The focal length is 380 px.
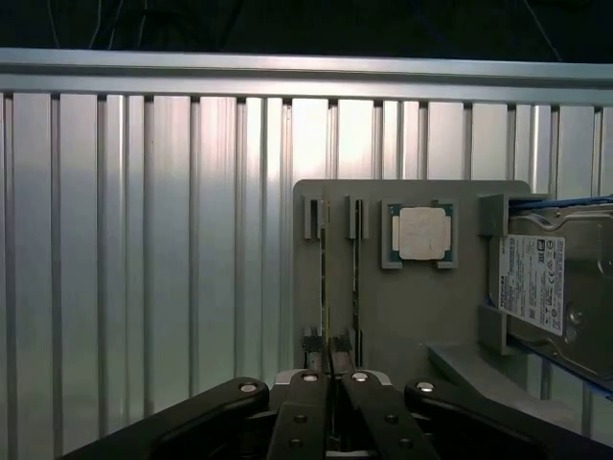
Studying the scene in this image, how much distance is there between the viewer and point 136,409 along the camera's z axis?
330mm

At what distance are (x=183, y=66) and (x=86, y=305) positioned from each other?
0.733ft

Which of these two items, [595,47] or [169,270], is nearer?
[169,270]

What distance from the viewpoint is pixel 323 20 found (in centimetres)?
114.8

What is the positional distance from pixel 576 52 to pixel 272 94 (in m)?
1.318

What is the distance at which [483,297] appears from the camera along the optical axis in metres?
0.327

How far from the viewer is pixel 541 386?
13.51 inches

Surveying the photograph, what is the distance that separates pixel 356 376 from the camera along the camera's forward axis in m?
0.113

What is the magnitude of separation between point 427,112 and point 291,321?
0.221 metres

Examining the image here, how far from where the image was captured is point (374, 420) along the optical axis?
0.083 metres

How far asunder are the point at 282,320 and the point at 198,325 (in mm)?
73

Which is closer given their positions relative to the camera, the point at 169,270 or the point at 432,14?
the point at 169,270

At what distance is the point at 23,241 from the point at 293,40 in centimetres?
103.4

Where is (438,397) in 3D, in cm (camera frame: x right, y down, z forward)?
(3.4, 4.2, 9.6)

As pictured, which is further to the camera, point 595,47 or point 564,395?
point 595,47

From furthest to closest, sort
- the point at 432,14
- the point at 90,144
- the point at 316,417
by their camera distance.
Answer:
the point at 432,14, the point at 90,144, the point at 316,417

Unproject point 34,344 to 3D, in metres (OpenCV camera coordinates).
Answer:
(-0.238, 0.096, 0.327)

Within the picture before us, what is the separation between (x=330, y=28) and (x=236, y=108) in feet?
3.225

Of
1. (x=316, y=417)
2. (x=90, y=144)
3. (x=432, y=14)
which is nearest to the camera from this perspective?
(x=316, y=417)

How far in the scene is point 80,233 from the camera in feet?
1.069

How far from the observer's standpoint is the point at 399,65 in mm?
328

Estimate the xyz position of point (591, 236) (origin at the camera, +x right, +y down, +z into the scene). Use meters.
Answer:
(0.161, 0.001, 0.210)

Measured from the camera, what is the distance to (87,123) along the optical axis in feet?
1.063
